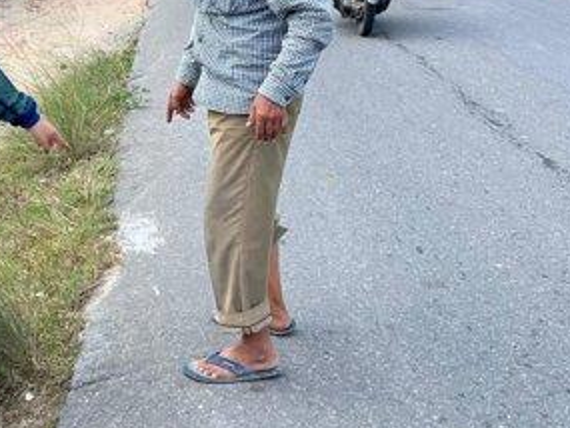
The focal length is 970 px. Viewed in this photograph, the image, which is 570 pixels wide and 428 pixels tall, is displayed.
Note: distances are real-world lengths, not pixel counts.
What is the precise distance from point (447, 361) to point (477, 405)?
292 millimetres

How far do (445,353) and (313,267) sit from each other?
83cm

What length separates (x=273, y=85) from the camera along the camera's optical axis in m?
2.64

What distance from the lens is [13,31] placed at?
965 centimetres

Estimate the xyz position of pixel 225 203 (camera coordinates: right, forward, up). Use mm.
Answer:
(-178, 2863, 32)

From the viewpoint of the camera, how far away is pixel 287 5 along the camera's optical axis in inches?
103

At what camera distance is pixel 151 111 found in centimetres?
637

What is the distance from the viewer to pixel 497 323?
145 inches

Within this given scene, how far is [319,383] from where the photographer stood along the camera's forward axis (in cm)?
320

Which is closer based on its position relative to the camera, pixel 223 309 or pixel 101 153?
pixel 223 309

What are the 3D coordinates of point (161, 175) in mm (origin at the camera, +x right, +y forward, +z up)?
(-663, 5147, 208)

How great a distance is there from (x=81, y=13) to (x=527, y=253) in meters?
7.48

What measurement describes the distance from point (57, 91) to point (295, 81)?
335 cm

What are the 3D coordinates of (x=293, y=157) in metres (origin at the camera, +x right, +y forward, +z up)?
(0.04, 5.55, 0.32)

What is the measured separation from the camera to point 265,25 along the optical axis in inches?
109

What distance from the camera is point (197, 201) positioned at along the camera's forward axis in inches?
191

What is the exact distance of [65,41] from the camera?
8.93 m

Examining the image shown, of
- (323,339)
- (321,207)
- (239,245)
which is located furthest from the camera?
(321,207)

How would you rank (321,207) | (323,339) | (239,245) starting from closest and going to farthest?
(239,245) → (323,339) → (321,207)

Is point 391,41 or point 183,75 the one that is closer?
point 183,75

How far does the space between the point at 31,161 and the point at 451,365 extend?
9.23 feet

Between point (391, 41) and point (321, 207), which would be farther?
point (391, 41)

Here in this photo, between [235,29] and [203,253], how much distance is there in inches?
62.7
